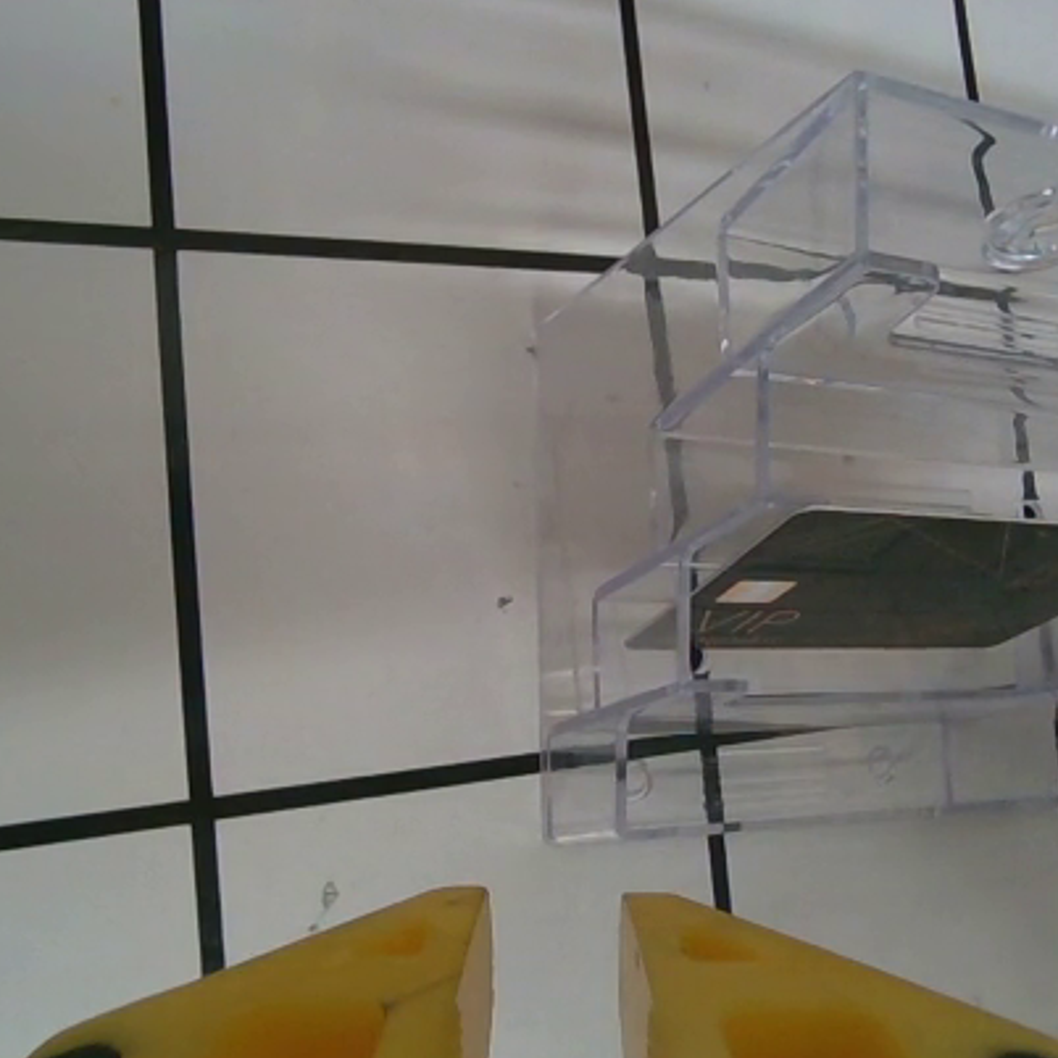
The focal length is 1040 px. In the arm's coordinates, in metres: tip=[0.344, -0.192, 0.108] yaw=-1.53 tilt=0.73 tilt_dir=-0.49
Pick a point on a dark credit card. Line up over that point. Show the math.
Dark credit card: pixel (943, 577)
Where the gripper would land: (319, 834)
Offset right in the picture ≈ 0.088 m
Offset up in the picture ≈ 0.042 m
Picture right, in the arm's axes = (cos(yaw), sin(yaw)) = (cos(-1.53), sin(-1.53)) = (0.041, -0.999)
Picture up, in the arm's axes = (-sin(yaw), cos(yaw)) = (0.999, 0.041)
Move = offset right × picture right + offset up × picture up = 0.088 × (0.041, -0.999) + 0.042 × (0.999, 0.041) = (0.046, -0.086) m
Target = tip + move = (0.344, -0.192) + (0.046, -0.086) = (0.390, -0.278) m
Length of the move = √(0.046² + (-0.086)²) = 0.098 m
Lined up before moving (within 0.02 m)? 0.098 ≥ 0.02, so no
